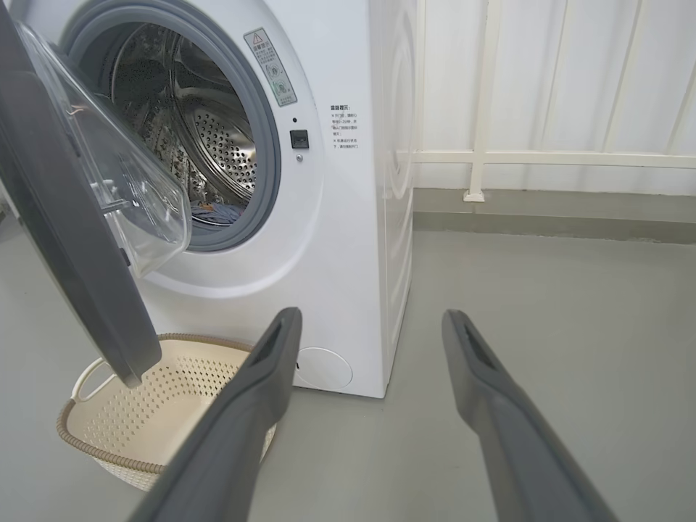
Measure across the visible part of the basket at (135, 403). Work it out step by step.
Actual size ≈ 21.4 cm
Edges: (94, 459), (187, 335)
Size in pixels = √((187 - 94)² + (459 - 335)²) = 155 px
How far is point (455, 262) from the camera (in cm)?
98.8
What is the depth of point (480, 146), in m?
1.056
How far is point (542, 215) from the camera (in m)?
1.048
